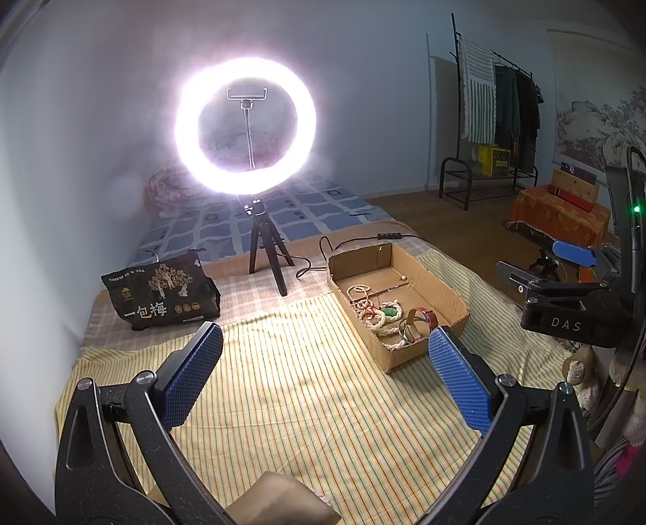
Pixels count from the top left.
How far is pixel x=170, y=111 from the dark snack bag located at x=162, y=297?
Around 1446 mm.
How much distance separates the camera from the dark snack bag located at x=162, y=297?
I'd estimate 415 mm.
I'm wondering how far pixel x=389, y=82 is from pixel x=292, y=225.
My estimate is 1611 mm.
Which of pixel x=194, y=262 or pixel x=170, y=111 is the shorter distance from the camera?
Pixel x=194, y=262 is closer.
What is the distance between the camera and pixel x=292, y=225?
About 875 mm.
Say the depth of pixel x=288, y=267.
About 615 mm from the camera.
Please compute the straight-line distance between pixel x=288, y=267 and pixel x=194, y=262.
About 252 mm apart.
